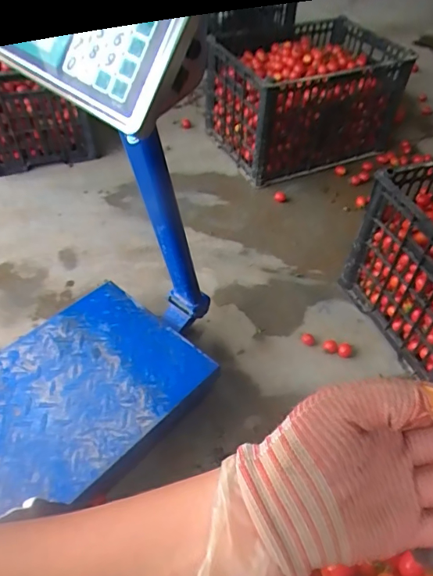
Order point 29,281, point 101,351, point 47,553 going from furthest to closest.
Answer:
1. point 29,281
2. point 101,351
3. point 47,553

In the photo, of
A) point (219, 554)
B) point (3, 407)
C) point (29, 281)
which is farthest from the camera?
point (29, 281)

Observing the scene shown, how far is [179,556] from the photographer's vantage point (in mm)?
217

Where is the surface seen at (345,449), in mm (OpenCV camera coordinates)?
(60, 76, 211)

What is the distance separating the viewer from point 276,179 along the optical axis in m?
1.306

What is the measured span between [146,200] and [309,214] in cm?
72.7

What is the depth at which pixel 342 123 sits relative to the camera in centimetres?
128.1

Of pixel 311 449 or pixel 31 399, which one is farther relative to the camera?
pixel 31 399

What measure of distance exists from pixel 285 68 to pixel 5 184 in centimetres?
82.2

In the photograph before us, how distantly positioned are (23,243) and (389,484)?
3.238 feet

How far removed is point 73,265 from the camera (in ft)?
3.459

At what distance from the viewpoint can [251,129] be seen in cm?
125.4

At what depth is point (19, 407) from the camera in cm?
69.6

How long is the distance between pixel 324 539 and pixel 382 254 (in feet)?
2.486

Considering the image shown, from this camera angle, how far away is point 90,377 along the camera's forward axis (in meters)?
0.740

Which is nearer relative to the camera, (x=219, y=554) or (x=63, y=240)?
(x=219, y=554)

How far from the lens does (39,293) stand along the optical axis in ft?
3.230

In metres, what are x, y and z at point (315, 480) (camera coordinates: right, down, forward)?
(0.046, 0.090, 0.210)

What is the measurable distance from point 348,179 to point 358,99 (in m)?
0.217

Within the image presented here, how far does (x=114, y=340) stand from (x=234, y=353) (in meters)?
0.242

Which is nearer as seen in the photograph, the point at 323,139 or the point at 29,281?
the point at 29,281

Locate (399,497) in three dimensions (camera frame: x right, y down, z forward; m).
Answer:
(0.096, 0.111, 0.237)

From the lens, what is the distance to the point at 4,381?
0.731 m
